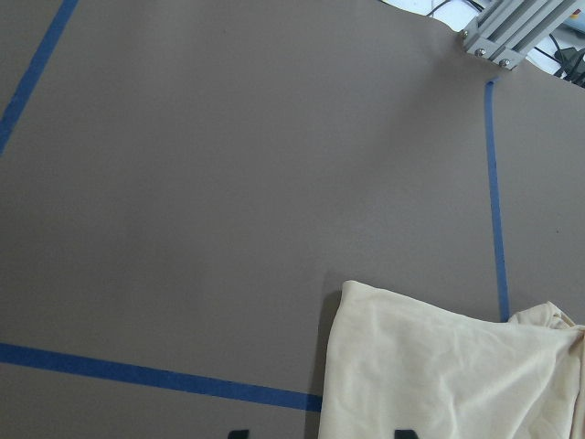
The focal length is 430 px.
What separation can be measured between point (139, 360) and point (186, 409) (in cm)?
4.0

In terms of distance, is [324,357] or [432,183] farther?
[432,183]

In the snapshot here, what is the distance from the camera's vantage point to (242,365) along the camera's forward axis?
271mm

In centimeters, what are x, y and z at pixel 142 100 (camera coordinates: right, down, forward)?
(-11.3, -9.1, 31.8)

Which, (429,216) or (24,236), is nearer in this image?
(24,236)

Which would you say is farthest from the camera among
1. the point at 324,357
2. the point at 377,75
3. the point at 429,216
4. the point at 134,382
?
the point at 377,75

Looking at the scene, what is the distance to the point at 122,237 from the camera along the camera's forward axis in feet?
0.907

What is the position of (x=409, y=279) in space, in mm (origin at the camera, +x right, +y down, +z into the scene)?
(92, 45, 336)

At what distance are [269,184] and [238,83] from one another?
9.3 centimetres

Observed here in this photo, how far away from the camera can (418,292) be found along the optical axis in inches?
13.17

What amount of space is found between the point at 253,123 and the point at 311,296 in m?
0.145

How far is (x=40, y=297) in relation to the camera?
9.78 inches

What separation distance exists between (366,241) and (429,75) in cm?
20.8

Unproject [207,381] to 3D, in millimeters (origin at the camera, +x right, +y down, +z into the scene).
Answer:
(-53, 98, 261)

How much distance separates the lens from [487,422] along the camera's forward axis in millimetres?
304

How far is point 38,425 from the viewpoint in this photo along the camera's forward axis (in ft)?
0.742

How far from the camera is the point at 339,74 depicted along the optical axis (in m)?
0.393

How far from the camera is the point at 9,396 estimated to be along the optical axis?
226mm

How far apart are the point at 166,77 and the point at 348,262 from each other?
0.201 meters

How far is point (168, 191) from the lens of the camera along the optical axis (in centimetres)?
29.8

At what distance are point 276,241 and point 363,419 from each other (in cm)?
13.2

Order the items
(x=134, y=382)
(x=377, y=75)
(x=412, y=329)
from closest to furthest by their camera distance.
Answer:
(x=134, y=382) < (x=412, y=329) < (x=377, y=75)

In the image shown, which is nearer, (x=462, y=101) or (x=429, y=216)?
(x=429, y=216)
